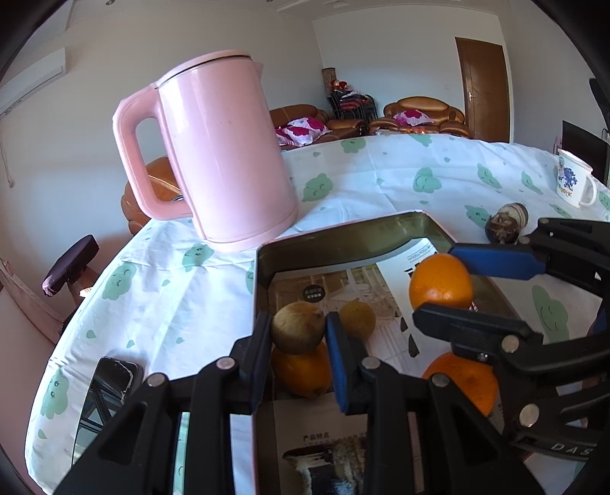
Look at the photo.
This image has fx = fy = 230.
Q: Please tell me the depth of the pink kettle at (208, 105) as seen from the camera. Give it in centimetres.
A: 18.1
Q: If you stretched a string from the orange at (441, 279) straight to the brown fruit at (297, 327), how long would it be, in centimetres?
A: 7.0
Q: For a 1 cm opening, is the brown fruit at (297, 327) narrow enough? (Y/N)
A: N
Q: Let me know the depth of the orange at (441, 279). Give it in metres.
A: 0.092
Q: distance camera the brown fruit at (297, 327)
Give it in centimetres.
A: 10.3
